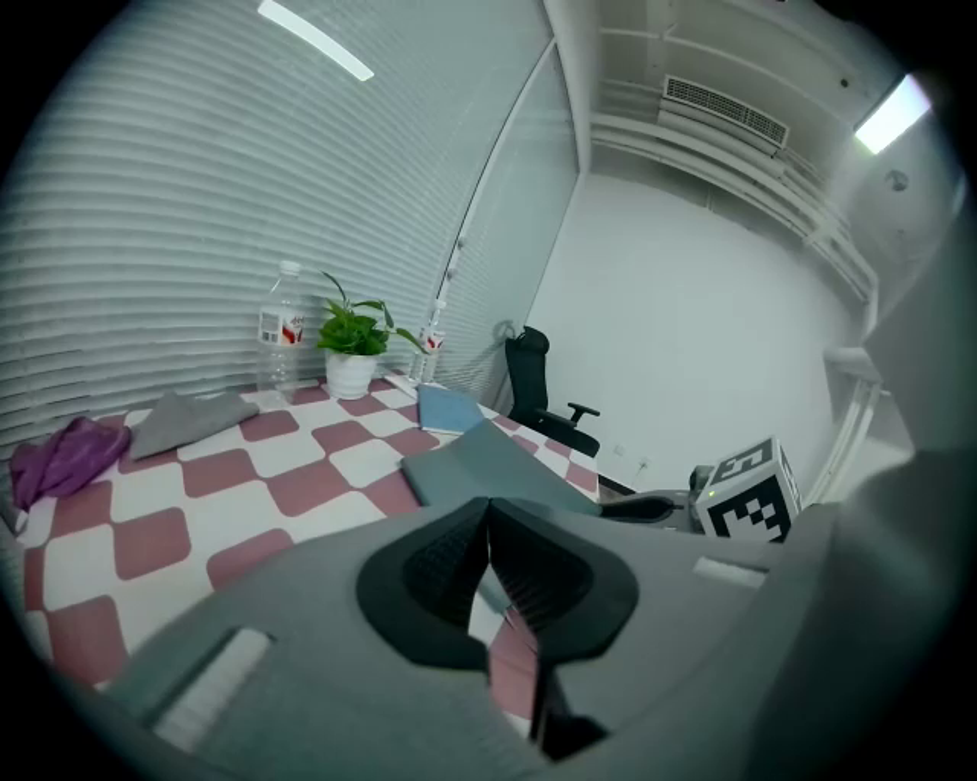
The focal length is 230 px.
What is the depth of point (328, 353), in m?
0.367
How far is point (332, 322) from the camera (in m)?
0.393
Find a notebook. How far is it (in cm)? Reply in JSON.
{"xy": [446, 411], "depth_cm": 50.4}
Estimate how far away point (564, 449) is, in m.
0.529
